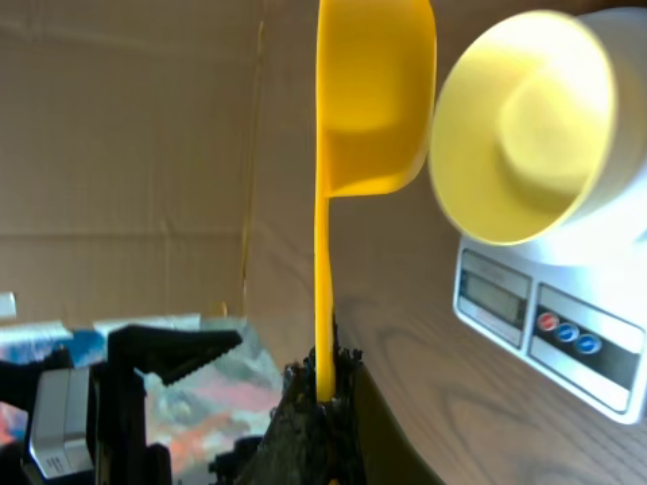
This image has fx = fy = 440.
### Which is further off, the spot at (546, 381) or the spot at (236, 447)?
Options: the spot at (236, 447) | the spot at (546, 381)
the spot at (236, 447)

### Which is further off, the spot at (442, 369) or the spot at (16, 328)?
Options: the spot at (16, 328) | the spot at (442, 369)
the spot at (16, 328)

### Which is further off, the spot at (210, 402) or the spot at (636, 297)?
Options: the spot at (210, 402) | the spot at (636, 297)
the spot at (210, 402)

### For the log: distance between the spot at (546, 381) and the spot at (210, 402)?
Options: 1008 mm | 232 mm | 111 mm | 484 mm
1008 mm

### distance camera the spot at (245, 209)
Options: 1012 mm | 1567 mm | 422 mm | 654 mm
1012 mm

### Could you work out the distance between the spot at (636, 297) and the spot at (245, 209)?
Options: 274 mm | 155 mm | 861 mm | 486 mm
861 mm

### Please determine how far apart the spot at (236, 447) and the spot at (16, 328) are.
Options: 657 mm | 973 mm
657 mm

